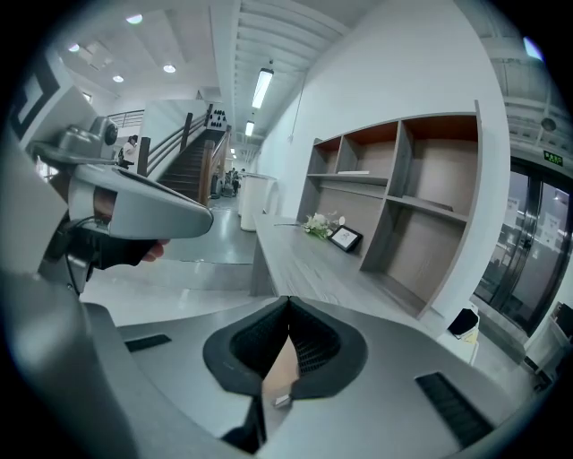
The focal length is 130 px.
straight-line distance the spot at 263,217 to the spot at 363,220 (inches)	23.7
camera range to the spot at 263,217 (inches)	35.1
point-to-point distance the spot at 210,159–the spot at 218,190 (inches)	56.4
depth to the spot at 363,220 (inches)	23.6
